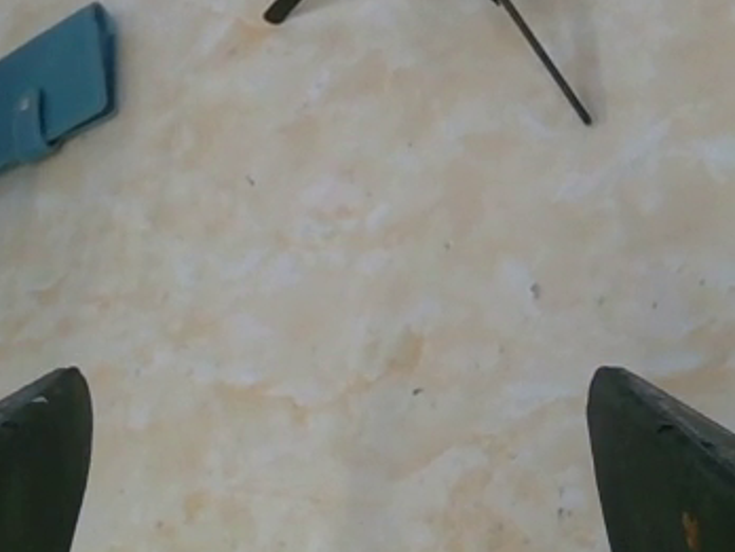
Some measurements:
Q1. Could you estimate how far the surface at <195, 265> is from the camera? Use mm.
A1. 436mm or so.

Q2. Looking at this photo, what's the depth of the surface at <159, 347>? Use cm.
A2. 42.9cm or so.

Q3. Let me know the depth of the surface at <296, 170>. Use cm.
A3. I'd estimate 42.8cm.

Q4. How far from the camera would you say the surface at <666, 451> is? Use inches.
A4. Maybe 4.4in.

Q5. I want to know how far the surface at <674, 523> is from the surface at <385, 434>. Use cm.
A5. ~25.3cm

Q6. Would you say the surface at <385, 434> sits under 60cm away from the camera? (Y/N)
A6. Y

